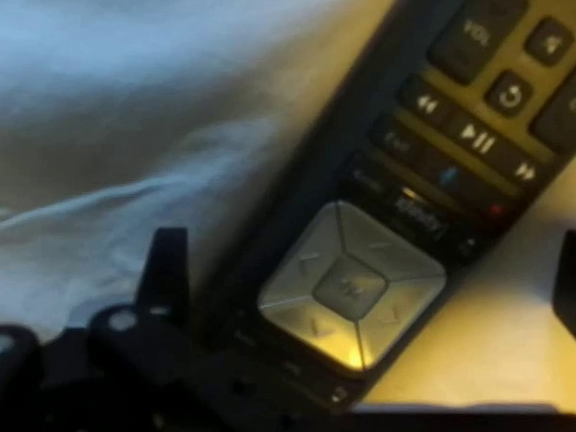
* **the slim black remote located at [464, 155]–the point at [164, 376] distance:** 3.5 in
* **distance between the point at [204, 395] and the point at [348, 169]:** 3.0 in
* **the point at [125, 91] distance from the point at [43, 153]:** 1.0 in
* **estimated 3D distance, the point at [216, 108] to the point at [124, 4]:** 1.2 in
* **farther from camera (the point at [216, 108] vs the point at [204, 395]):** The point at [216, 108]
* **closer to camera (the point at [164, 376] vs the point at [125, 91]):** The point at [164, 376]
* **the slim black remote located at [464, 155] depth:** 6.1 in
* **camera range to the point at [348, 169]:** 6.0 in
